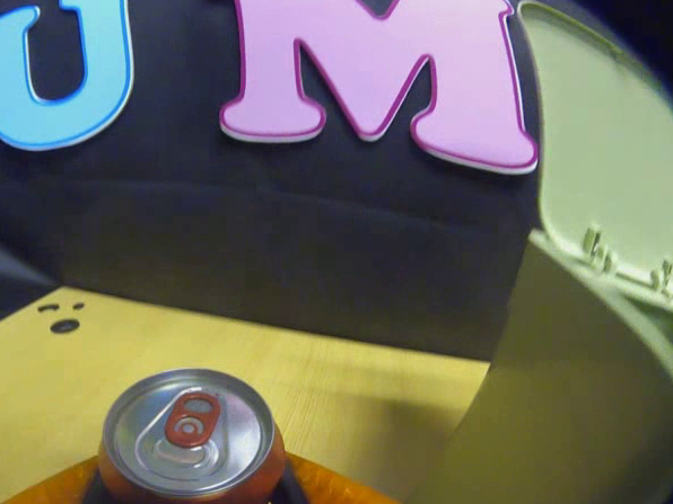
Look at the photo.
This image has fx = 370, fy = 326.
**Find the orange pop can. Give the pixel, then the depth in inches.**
<191, 456>, 3.4 inches

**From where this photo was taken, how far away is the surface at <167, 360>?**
The distance from the camera to the surface at <167, 360> is 17.8 inches.

